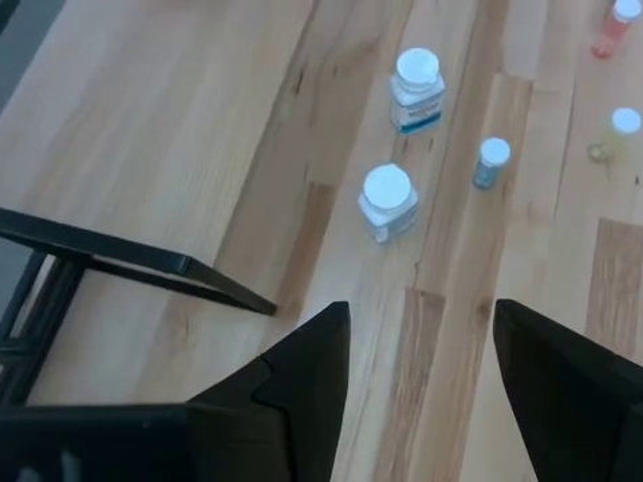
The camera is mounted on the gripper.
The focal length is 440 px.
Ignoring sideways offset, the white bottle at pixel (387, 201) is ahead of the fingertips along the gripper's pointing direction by 10.0 in.
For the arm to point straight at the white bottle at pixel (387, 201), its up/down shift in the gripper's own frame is 1.3 in down.
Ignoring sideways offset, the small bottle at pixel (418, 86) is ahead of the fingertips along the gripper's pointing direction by 12.8 in.
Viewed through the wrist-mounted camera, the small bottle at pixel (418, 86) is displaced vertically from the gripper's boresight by 2.3 in up.
